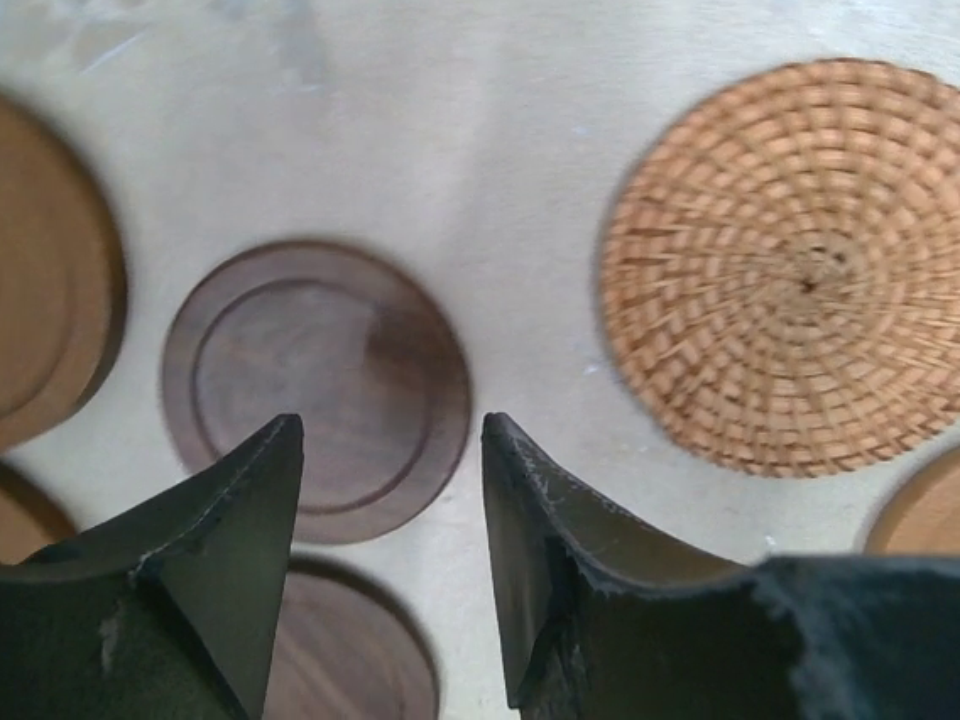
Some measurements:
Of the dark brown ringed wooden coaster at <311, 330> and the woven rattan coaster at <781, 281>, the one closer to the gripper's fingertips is the dark brown ringed wooden coaster.
